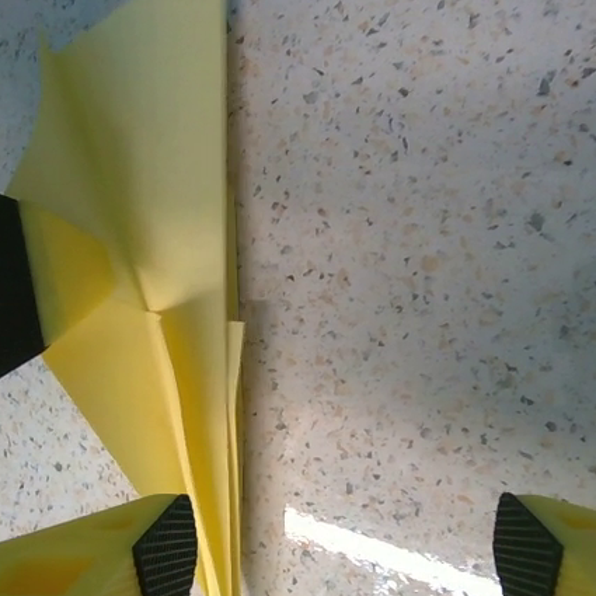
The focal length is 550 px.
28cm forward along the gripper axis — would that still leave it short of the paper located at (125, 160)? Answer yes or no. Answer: no
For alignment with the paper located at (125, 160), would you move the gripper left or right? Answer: left
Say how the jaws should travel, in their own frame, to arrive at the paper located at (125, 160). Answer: left by 7.2cm / up by 3.9cm / forward by 11.8cm
